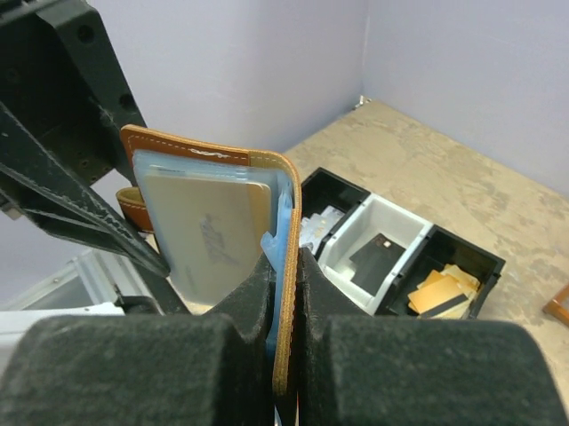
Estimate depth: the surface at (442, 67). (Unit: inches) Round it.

Roughly 30 in from the viewpoint.

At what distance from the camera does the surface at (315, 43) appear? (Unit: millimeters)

775 mm, roughly.

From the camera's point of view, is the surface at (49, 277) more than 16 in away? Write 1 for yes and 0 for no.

1

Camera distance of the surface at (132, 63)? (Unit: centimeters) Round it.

The depth is 55 cm.

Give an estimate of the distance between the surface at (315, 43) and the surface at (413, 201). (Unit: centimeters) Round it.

Just about 41 cm.

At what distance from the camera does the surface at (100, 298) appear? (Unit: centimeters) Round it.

It's about 63 cm away.

